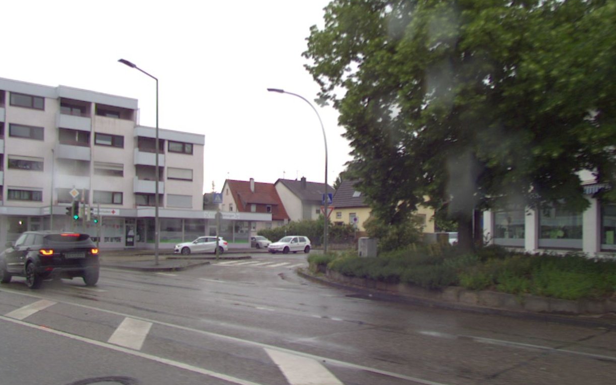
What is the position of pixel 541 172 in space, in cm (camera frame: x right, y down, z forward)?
(519, -41, 1167)

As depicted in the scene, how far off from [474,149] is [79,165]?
44.4m

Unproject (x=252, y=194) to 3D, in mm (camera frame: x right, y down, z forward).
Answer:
(-8932, 236, 79645)

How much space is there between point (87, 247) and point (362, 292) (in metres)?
7.81

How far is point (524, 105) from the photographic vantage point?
11.7 metres

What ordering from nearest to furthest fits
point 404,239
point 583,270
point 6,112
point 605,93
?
1. point 605,93
2. point 583,270
3. point 404,239
4. point 6,112

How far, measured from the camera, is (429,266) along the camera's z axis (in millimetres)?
13625

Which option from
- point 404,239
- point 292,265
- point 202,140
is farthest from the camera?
point 202,140

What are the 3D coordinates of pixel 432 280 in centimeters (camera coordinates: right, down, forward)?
(300, 207, 1235)

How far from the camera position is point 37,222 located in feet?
153

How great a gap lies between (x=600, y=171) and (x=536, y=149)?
5.05 feet

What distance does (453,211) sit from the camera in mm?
12964

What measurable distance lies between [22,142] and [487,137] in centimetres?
4378

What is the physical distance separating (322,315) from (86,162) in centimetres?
3171

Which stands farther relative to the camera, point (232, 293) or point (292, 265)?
point (292, 265)

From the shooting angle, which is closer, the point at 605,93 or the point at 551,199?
the point at 605,93

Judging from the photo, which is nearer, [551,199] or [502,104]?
[502,104]

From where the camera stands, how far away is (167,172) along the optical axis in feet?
168

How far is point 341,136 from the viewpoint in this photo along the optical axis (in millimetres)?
15147

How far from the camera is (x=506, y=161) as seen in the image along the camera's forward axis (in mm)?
13841

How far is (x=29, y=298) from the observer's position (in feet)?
36.8

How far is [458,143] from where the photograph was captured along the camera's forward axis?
14.1m

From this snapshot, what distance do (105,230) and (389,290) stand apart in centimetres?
3679
